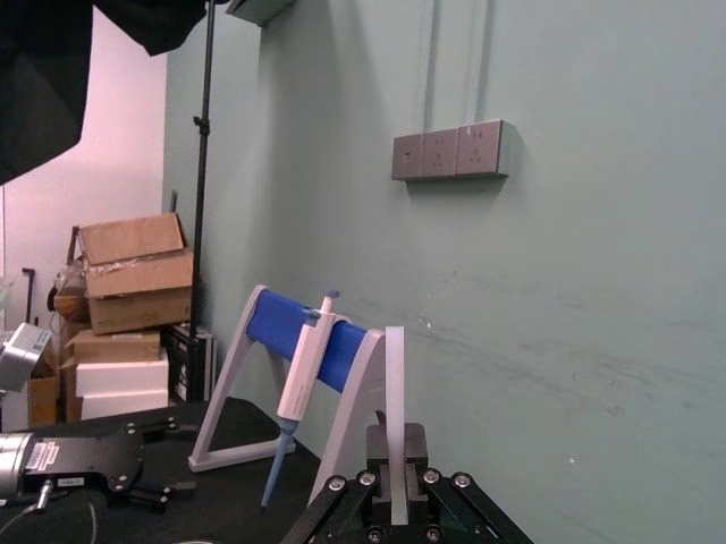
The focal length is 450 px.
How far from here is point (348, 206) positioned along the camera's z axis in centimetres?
111.2

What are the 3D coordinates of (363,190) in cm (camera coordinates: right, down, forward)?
(-0.9, -21.0, 106.3)

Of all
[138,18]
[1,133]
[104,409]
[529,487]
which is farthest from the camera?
[104,409]

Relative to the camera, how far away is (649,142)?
0.591 m

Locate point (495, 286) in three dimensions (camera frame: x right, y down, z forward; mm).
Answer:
(221, 12, 776)

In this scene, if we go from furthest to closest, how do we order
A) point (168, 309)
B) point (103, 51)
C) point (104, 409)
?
point (103, 51)
point (168, 309)
point (104, 409)

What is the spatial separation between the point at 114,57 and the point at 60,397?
1.732 meters

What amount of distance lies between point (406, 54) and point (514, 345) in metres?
0.650

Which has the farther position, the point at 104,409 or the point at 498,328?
the point at 104,409

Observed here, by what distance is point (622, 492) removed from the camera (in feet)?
2.004

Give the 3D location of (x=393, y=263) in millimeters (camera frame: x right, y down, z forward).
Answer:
(56, -34, 980)

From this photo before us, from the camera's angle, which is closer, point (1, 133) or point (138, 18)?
point (1, 133)

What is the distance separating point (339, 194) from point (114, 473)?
2.756 feet

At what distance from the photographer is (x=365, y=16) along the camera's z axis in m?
1.067

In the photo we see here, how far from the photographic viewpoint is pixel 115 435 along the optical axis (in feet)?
1.509

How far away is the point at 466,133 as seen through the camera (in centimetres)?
77.4

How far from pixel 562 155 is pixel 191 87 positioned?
2.004 m

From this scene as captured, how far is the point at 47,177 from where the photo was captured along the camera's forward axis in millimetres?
2221

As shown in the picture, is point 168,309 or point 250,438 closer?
point 250,438

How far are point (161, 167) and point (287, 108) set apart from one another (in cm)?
149.5

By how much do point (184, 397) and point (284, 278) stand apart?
713 millimetres

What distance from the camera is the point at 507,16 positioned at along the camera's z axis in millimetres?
764

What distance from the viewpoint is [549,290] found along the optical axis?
69.7 cm
